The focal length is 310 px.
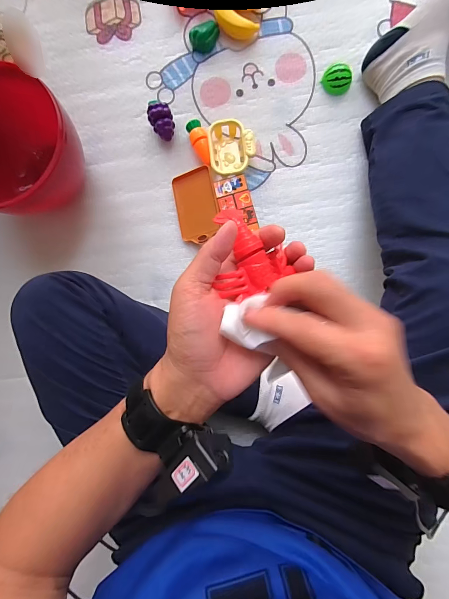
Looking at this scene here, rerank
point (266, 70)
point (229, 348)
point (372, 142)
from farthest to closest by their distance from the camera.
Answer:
point (266, 70), point (372, 142), point (229, 348)

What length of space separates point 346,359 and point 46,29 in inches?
31.49

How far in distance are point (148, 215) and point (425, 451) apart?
528 mm

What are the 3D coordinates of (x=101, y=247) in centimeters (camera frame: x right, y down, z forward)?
(-22.7, -9.6, 57.8)

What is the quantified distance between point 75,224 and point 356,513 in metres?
0.62

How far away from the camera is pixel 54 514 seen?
247 millimetres

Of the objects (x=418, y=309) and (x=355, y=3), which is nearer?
(x=418, y=309)

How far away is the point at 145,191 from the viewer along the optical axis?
0.58m

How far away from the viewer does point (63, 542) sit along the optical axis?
9.94 inches

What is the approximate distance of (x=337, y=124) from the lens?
21.85 inches

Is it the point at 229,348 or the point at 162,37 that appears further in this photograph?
the point at 162,37

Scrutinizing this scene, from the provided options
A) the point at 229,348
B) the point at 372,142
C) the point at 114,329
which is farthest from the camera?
the point at 372,142

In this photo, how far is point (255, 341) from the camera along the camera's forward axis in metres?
0.23

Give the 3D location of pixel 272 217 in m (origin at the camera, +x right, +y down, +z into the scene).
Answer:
(0.085, -0.146, 0.558)

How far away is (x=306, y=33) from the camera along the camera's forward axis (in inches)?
22.09

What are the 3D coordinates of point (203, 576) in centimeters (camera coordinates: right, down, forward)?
(-1.9, 25.5, 28.8)

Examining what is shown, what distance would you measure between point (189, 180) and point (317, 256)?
0.865 ft

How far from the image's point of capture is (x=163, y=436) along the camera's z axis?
0.24 m

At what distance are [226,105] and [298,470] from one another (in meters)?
0.61

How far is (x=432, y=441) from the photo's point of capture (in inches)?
8.59

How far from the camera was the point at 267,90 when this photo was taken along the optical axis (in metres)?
0.56

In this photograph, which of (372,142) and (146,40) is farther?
(146,40)

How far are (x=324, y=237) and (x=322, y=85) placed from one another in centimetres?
27.0
